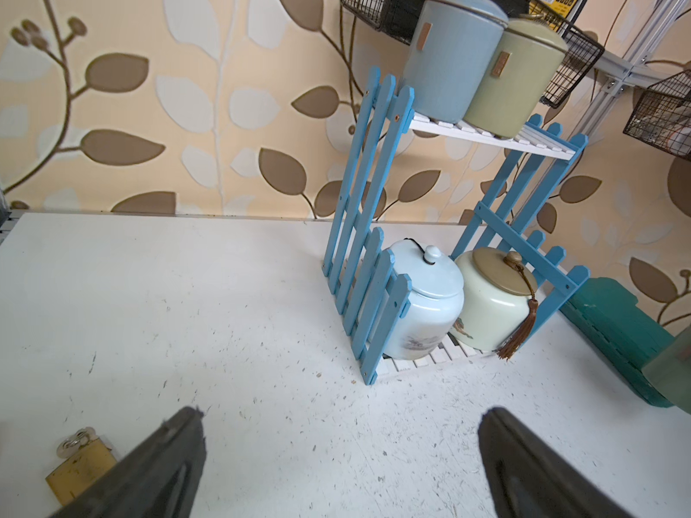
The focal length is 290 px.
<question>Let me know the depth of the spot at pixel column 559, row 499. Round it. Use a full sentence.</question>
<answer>The range from the camera to the spot at pixel column 559, row 499 is 6 centimetres.</answer>
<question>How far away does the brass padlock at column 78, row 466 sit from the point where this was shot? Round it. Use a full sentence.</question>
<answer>The brass padlock at column 78, row 466 sits 23 centimetres from the camera.</answer>
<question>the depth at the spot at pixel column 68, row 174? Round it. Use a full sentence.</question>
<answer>The z-distance from the camera to the spot at pixel column 68, row 174 is 44 centimetres.</answer>
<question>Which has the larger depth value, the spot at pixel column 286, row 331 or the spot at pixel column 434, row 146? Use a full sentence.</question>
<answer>Checking the spot at pixel column 286, row 331 against the spot at pixel column 434, row 146, the farther from the camera turns out to be the spot at pixel column 434, row 146.</answer>
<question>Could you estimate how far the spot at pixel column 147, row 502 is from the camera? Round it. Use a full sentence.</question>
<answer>From the lens, the spot at pixel column 147, row 502 is about 7 centimetres away.</answer>
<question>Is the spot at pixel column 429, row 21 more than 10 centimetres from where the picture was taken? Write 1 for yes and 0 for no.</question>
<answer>1</answer>
